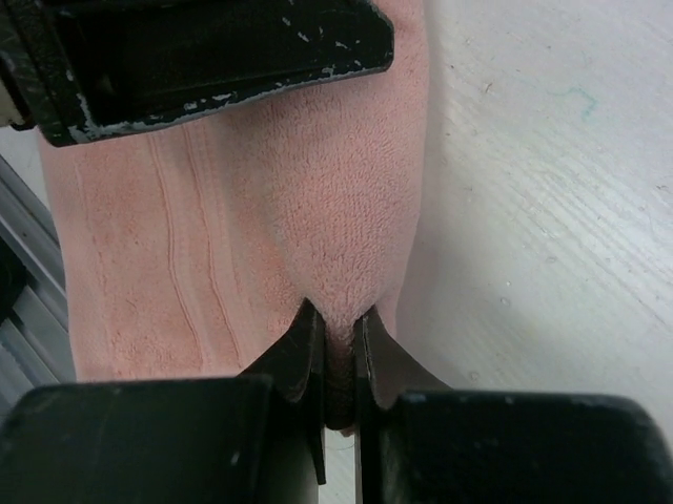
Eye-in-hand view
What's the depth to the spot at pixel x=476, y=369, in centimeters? 18.1 cm.
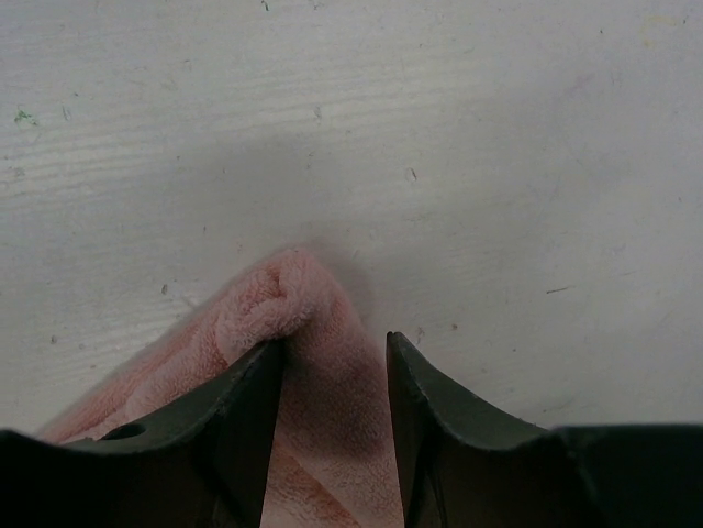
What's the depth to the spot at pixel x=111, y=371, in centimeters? 16.1 cm.
